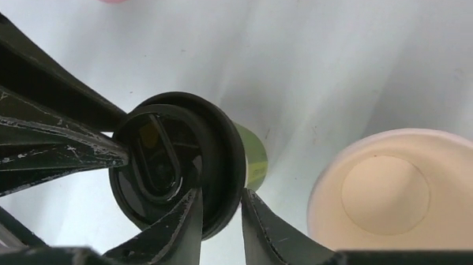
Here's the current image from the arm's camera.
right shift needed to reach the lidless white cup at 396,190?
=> Yep.
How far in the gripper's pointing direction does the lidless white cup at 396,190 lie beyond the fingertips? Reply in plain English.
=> 0.046 meters.
